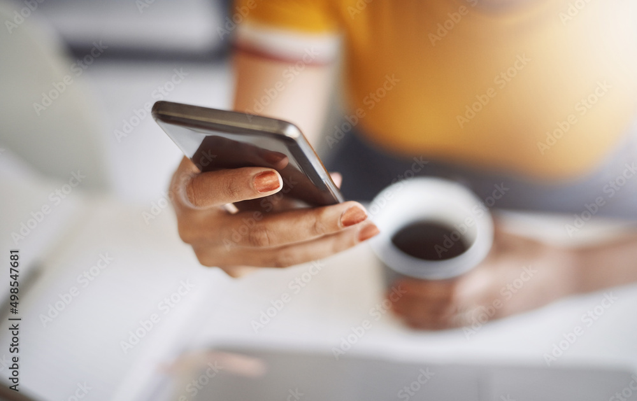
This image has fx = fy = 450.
(1) Width across the white coffee mug @ x=430, y=211, please.
A) 0.08 m
B) 0.18 m
C) 0.04 m
Solution: A) 0.08 m
(2) hey which is further back, the white coffee mug @ x=430, y=211 or the smartphone @ x=248, y=148
A) the smartphone
B) the white coffee mug
Solution: B) the white coffee mug
(3) Tell me the distance between the white coffee mug @ x=430, y=211 and the smartphone @ x=248, y=148.
A) 0.04 m
B) 0.07 m
C) 0.14 m
Solution: C) 0.14 m
